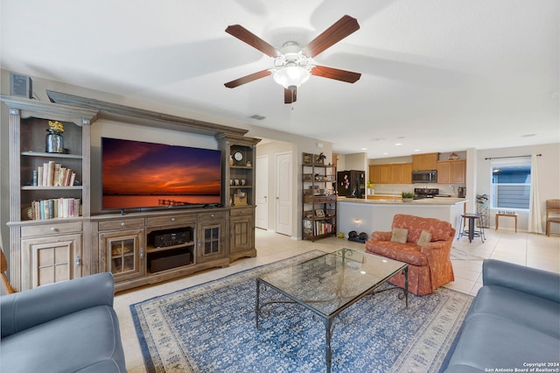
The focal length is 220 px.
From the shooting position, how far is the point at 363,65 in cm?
211

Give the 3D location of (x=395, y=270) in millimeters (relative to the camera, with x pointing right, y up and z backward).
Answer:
(1174, -862, -2277)

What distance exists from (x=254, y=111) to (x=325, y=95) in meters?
1.17

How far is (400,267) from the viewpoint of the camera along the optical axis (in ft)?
7.74

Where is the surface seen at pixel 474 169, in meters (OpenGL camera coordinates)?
(5.79, 0.51, -6.63)

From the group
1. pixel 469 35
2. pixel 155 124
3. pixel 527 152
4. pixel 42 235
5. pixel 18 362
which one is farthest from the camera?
pixel 527 152

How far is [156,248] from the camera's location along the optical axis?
9.63 ft

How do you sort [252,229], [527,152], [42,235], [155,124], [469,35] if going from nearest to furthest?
[469,35], [42,235], [155,124], [252,229], [527,152]

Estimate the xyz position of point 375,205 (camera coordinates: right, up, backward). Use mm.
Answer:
(2120, -416, -4938)

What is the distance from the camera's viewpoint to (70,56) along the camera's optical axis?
2008 millimetres

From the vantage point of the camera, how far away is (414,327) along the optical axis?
2.04 meters

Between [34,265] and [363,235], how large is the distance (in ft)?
16.9

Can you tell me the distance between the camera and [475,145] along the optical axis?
6.12 m

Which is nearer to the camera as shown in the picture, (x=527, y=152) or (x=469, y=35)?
(x=469, y=35)

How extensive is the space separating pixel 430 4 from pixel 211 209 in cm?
316

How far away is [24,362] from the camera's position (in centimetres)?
104

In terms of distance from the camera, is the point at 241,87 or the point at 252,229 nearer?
the point at 241,87

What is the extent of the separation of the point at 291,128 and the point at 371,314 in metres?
3.41

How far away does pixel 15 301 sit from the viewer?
132 centimetres

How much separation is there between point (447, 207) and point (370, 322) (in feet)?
11.4

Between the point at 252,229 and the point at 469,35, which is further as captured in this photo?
the point at 252,229

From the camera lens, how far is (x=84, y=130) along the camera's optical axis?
2.43 m

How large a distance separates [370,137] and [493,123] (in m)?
2.12
